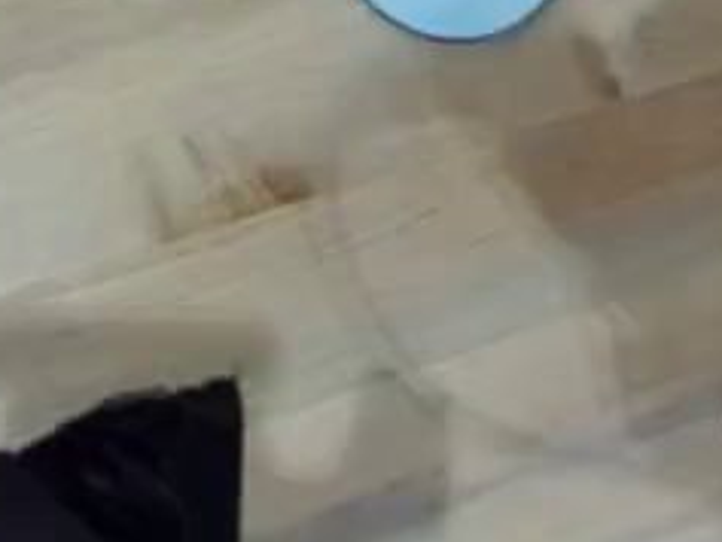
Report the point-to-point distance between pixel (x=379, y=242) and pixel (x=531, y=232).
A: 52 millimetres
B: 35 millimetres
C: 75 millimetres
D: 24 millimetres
C
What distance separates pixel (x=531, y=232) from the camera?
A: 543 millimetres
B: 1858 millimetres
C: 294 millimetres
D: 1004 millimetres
A
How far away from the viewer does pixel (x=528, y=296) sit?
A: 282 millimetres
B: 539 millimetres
B
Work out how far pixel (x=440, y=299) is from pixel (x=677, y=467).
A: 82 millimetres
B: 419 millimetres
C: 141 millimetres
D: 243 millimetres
C
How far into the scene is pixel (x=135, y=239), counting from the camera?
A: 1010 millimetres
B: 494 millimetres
B
